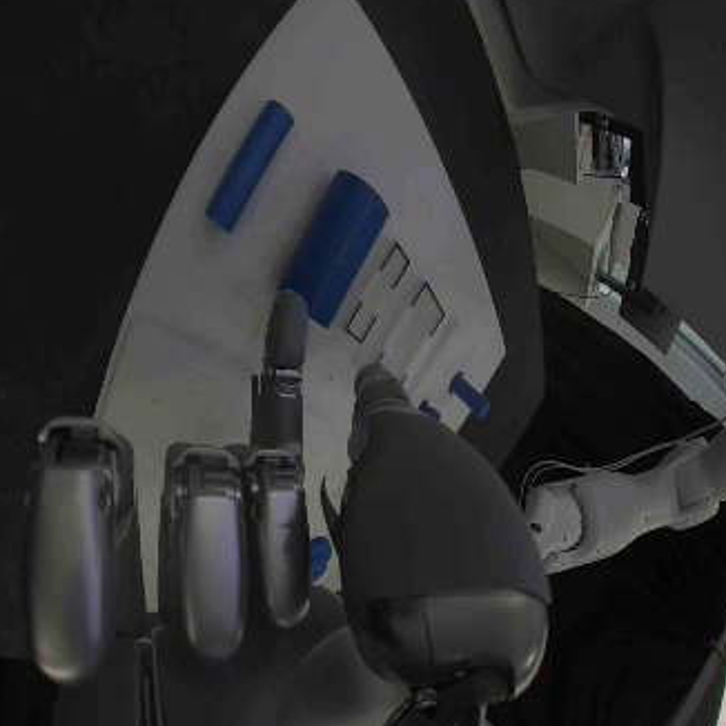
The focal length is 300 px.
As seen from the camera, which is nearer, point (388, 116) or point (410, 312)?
point (388, 116)

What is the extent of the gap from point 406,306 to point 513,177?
6.85 inches

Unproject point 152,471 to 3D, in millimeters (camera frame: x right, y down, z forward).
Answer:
(-116, 46, 135)

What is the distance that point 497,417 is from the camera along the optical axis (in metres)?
0.48

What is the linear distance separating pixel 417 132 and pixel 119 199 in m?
0.17

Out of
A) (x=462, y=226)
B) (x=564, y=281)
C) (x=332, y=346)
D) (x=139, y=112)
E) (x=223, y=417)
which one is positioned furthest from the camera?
(x=564, y=281)

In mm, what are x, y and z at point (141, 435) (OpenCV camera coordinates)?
(-113, 28, 125)

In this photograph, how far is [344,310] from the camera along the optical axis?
0.638ft

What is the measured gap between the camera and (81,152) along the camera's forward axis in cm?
7.6

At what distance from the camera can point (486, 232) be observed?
0.869 feet

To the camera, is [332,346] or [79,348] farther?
[332,346]

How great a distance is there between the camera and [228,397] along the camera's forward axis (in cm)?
15.5

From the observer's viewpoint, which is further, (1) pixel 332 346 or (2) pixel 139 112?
(1) pixel 332 346

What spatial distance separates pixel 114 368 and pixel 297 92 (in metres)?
0.14

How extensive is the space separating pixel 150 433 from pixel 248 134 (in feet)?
0.42

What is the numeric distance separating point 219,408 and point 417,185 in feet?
0.56

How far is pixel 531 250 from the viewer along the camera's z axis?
0.34 m

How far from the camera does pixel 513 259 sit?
31.7 centimetres

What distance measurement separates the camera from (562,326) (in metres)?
1.30

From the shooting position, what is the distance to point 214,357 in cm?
14.6

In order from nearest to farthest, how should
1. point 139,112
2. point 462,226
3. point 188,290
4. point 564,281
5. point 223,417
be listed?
point 139,112 → point 188,290 → point 223,417 → point 462,226 → point 564,281

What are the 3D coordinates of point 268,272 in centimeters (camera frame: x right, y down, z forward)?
(-4.9, -3.9, 15.3)

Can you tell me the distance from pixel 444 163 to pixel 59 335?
0.25m
